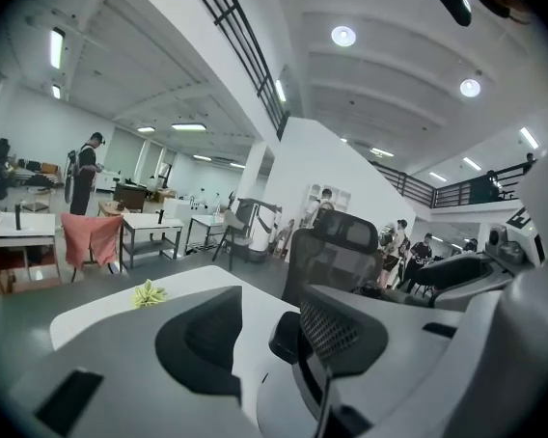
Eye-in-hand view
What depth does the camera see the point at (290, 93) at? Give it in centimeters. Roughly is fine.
423 centimeters
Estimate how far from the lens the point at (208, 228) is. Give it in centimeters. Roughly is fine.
228 centimeters
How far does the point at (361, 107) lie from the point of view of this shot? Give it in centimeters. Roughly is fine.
448 centimeters
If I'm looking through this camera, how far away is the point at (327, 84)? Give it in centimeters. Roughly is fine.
409 centimeters
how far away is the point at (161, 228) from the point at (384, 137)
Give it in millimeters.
8584 millimeters
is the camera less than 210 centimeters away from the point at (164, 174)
No
